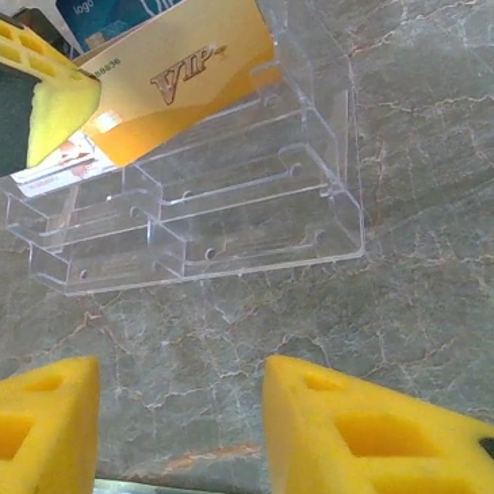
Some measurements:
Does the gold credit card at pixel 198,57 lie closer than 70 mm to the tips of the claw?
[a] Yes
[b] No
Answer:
[b] No
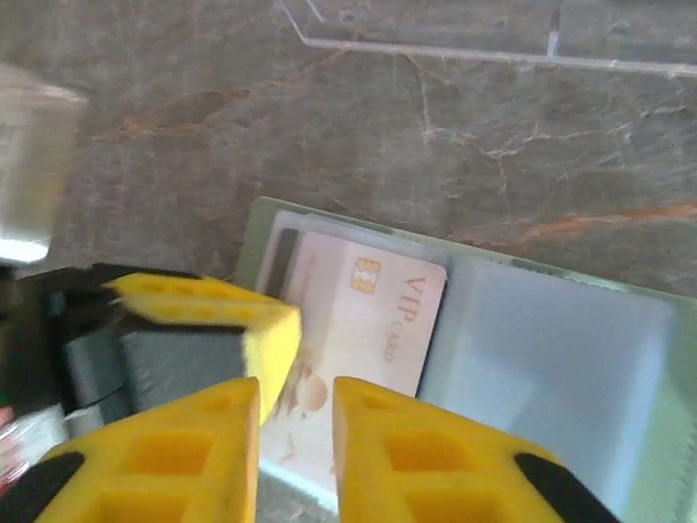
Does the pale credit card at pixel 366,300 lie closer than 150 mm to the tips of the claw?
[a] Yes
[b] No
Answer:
[a] Yes
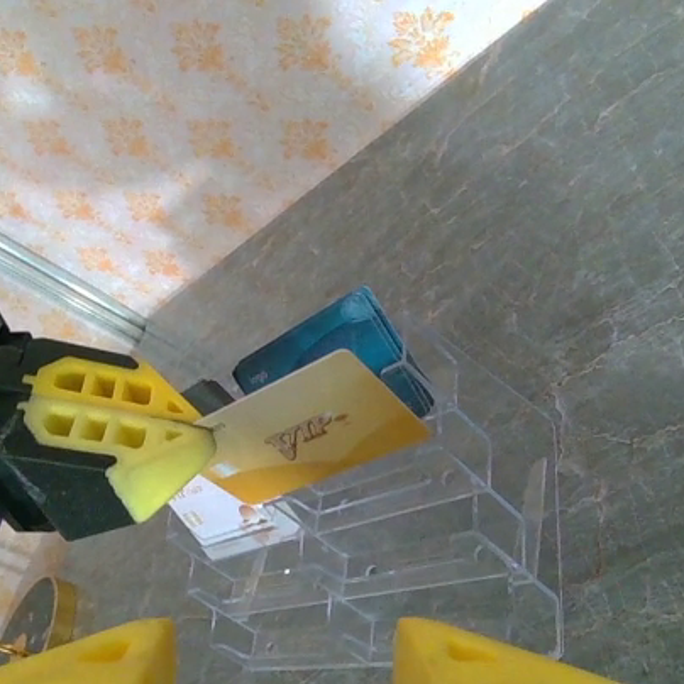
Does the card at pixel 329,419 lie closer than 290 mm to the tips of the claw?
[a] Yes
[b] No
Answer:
[a] Yes
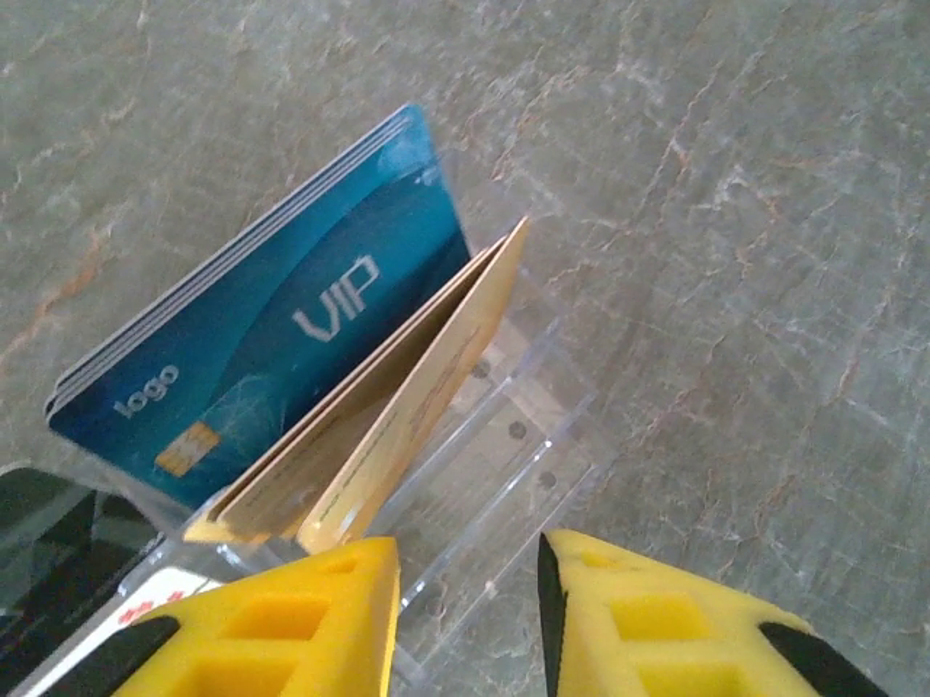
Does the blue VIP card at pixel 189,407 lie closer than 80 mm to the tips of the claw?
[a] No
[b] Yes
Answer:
[b] Yes
